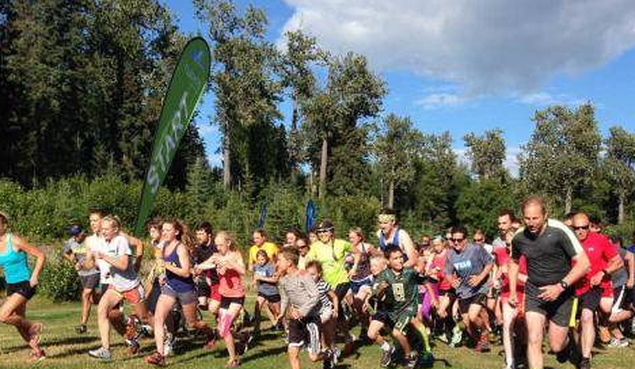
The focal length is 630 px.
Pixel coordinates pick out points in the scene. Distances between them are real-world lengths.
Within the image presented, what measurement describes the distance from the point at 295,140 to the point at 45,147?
28394 mm

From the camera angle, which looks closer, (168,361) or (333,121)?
(168,361)

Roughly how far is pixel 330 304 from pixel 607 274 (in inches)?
148

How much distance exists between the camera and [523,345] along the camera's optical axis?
867 cm

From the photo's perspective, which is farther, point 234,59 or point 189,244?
point 234,59

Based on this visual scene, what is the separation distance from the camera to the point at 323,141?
6448cm

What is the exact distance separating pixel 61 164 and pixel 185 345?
39.8m

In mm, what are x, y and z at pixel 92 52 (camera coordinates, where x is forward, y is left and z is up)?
(49622, 17770, 10461)

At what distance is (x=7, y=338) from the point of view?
10.7 meters

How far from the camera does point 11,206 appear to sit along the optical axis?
25.4 metres

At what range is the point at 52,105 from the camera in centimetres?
4363

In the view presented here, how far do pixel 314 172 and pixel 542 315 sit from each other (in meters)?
64.0

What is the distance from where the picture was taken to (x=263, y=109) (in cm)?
4952

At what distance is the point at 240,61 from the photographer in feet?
160

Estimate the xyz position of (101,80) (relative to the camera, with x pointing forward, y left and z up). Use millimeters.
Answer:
(47941, 16556, 7935)

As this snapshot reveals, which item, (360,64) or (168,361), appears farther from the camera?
(360,64)

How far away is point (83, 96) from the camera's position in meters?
47.9

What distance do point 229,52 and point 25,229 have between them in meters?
27.6

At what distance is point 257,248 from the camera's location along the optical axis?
11393 millimetres

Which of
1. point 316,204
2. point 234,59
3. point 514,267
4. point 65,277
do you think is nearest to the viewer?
point 514,267

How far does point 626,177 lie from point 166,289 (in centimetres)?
8163

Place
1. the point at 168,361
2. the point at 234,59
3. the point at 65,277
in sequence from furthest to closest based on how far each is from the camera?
1. the point at 234,59
2. the point at 65,277
3. the point at 168,361

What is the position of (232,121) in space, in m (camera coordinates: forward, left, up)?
(50.67, 6.83, 5.07)
